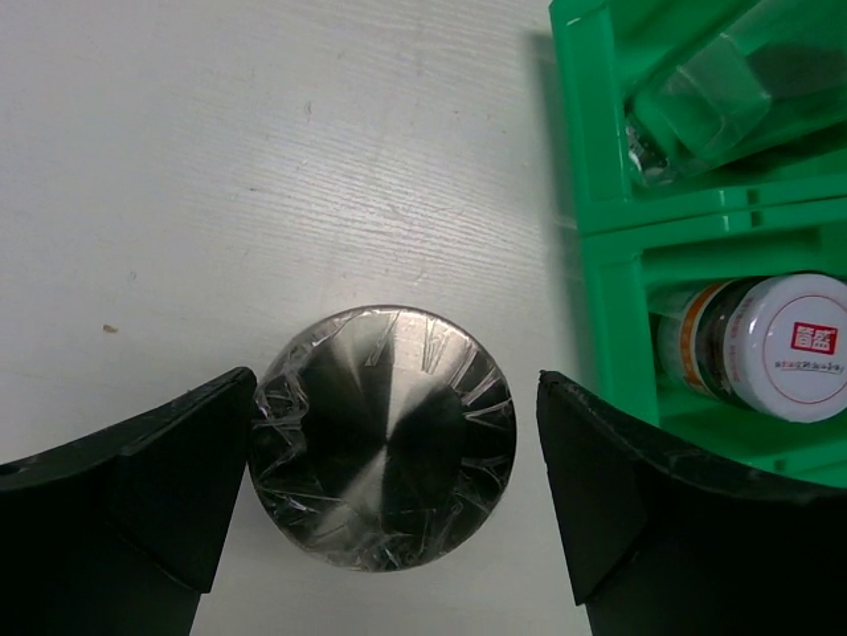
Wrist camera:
Prompt: What's the range from the camera to the green tray? A rough figure will do. Say it as you would aloud.
Response: twenty-six centimetres

Prompt: Could you tell me the width of the white silver-lidded shaker? A rough figure will do. Say it as you would aloud.
Response: seven centimetres

Prompt: From where this photo was taken, how far away is the white silver-lidded shaker? A rough figure will do. Say it as you would aloud.
Response: thirteen centimetres

